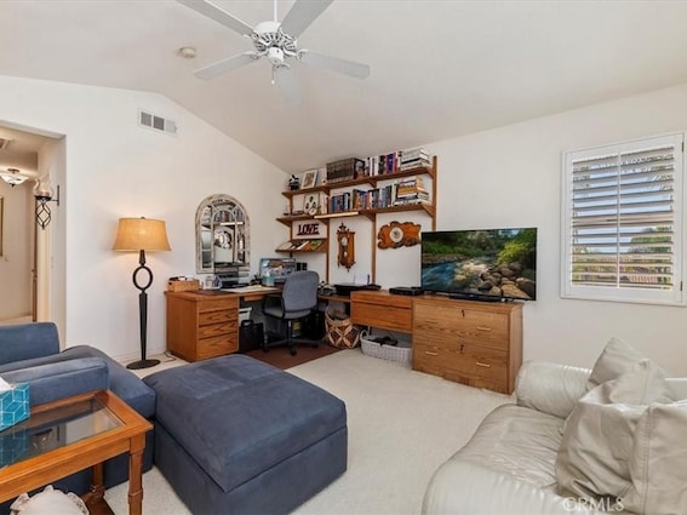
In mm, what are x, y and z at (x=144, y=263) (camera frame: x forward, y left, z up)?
(3652, 2096, -64)

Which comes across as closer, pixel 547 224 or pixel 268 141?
pixel 547 224

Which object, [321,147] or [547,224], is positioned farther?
[321,147]

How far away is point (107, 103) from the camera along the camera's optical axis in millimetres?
3533

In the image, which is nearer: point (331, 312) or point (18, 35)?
point (18, 35)

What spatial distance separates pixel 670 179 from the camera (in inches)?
92.5

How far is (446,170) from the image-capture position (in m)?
3.57

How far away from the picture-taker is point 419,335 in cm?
324

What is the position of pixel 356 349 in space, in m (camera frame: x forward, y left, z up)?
(4.04, -0.17, -1.11)

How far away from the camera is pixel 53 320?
378 centimetres

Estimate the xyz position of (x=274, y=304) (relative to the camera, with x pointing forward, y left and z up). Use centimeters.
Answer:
(422, 85, -59)

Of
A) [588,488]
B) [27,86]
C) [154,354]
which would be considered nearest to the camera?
[588,488]

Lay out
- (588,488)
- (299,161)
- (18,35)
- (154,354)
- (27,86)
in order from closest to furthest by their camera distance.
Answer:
(588,488) < (18,35) < (27,86) < (154,354) < (299,161)

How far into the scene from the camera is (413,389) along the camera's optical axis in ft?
9.40

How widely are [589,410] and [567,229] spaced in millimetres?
2316

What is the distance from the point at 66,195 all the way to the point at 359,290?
3.09 m

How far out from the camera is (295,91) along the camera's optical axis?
7.43 ft

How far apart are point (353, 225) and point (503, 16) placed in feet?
9.11

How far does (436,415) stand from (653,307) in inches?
72.7

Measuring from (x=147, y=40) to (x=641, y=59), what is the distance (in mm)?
3669

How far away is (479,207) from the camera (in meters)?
3.33

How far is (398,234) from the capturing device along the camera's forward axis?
397cm

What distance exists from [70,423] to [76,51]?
2977mm
